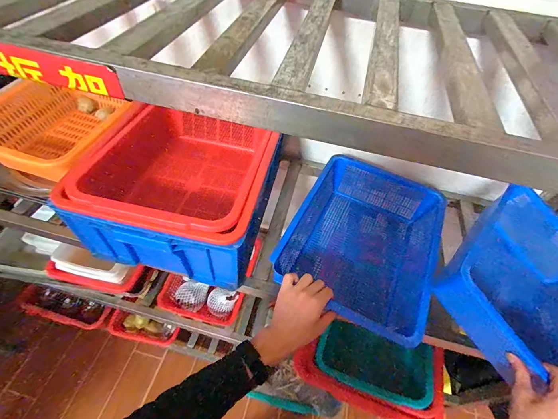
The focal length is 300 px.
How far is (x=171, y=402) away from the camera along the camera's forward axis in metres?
0.435

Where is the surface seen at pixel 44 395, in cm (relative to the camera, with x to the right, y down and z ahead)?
(-99.6, 79.0, 125.8)

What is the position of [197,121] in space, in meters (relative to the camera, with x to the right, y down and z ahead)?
(-0.209, -0.226, 0.761)

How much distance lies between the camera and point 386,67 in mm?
346

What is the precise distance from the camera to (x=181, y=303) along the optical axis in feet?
3.307

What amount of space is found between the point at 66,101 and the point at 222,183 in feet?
1.511

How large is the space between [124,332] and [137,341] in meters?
0.073

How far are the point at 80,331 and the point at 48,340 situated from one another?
4.85 inches

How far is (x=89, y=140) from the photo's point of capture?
23.42 inches

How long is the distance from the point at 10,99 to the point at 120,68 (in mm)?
606

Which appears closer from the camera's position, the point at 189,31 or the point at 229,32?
the point at 229,32

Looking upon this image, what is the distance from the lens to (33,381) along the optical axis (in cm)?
124.2

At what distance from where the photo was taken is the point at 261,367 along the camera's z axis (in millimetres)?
472

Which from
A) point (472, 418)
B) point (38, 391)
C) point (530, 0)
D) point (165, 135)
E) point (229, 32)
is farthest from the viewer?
point (472, 418)

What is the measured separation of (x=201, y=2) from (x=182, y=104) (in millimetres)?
233

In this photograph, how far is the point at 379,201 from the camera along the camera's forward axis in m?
0.782

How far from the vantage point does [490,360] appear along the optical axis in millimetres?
579

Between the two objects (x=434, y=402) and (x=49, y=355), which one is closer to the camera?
(x=434, y=402)

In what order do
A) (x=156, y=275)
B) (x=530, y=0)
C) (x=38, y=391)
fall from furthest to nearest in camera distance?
1. (x=38, y=391)
2. (x=156, y=275)
3. (x=530, y=0)

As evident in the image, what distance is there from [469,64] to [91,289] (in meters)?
1.155

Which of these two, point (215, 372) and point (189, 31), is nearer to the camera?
point (215, 372)

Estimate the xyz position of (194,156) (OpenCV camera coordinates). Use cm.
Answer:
(-22.0, -13.9, 76.8)

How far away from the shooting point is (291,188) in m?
0.854
